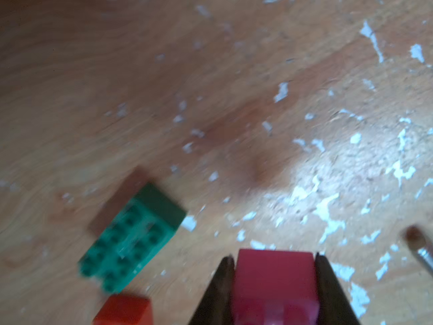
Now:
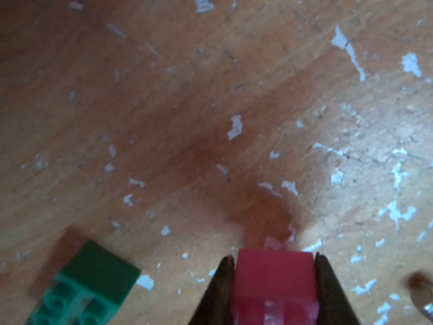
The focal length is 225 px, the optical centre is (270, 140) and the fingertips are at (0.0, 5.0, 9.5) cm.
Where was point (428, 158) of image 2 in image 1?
[426, 127]
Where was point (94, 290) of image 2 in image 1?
[158, 215]
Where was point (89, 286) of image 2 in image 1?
[154, 212]
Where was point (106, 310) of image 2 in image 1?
[164, 235]
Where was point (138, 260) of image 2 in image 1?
[187, 202]
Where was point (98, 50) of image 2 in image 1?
[186, 25]
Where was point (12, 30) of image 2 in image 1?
[125, 4]
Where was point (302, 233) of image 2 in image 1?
[324, 185]
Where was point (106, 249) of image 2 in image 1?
[161, 191]
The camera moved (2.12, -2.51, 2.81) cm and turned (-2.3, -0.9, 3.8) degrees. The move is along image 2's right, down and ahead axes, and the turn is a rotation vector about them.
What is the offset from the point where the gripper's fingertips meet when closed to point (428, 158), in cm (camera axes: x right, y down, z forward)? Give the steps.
In image 1: (426, 127)
Lens distortion: small
Without the rotation = (426, 127) rotated by (2.3, 0.9, -3.8) degrees = (430, 107)
Shift in y = 107 - 158 = -51 px
Pixels from centre = 107 - 140 = -33 px
Depth = (focal length * move down - pixels from centre * move ahead) / shift = (225 * (-2.51) - (-33) * 2.81) / (-51) = (-564.75 - (-92.73)) / (-51) = -472.02 / (-51) = 9.3 cm
Right of the camera = (x - centre x) * depth / focal length = (428 - 270) * 9.3 / 225 = 6.5 cm
Down from the camera = (y - centre y) * depth / focal length = (158 - 140) * 9.3 / 225 = 0.7 cm
Offset = (right, down, depth) - fingertips = (6.5, 0.7, 9.3) - (0.0, 5.0, 9.5) = (6.5, -4.3, -0.2) cm
Is that point where the fingertips would close? no
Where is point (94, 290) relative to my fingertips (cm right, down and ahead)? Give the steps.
In image 1: (158, 215)
Lens distortion: small
Without the rotation = (158, 215) rotated by (2.3, 0.9, -3.8) degrees = (169, 212)
Shift in y = 212 - 290 = -78 px
Pixels from centre = 212 - 140 = 72 px
Depth = (focal length * move down - pixels from centre * move ahead) / shift = (225 * (-2.51) - 72 * 2.81) / (-78) = (-564.75 - 202.32) / (-78) = -767.07 / (-78) = 9.8 cm
Right of the camera ~ -7.7 cm
Down from the camera ~ 6.1 cm
Offset = (right, down, depth) - fingertips = (-7.7, 6.1, 9.8) - (0.0, 5.0, 9.5) = (-7.7, 1.1, 0.3) cm
Is that point where the fingertips would close? no
